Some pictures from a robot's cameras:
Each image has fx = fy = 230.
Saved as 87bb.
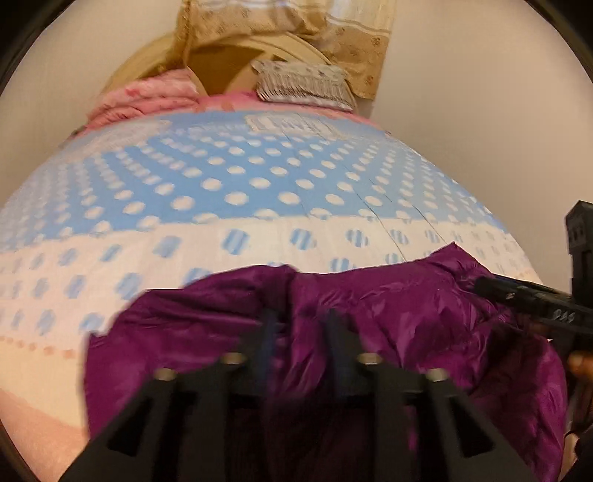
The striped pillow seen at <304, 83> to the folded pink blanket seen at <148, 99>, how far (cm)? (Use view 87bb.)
81.4

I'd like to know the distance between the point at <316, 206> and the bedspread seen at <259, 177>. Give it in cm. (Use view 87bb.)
10.7

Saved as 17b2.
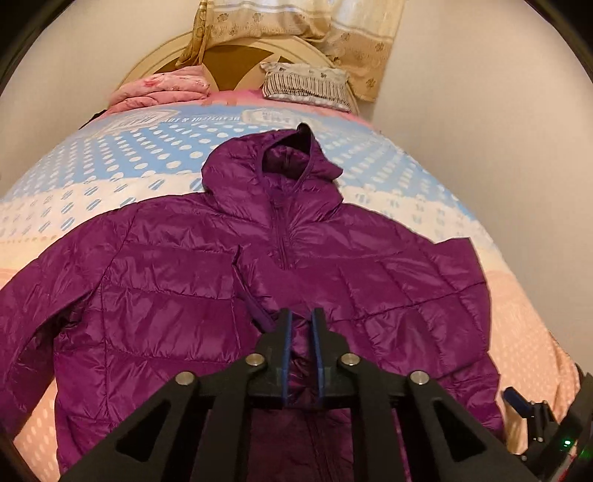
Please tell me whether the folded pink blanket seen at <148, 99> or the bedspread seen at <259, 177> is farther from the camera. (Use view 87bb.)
folded pink blanket

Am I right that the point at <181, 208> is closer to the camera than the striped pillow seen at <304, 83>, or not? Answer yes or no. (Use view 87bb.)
Yes

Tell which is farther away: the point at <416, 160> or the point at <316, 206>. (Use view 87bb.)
point at <416, 160>

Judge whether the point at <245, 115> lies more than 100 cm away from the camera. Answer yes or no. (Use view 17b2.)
No

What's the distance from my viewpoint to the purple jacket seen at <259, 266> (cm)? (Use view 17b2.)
17.6

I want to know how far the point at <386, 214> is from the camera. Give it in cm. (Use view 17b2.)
37.8

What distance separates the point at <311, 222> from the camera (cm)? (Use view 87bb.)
28.0

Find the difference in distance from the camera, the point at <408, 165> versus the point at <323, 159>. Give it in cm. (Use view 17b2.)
26.4

